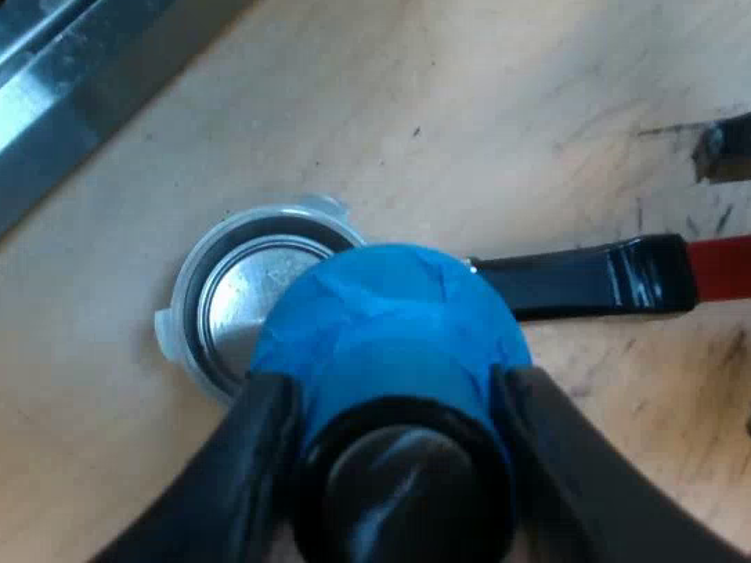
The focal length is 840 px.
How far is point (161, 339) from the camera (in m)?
0.221
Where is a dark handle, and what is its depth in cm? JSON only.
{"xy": [639, 275], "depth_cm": 25.8}
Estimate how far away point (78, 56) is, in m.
0.216
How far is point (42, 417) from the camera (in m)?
0.242
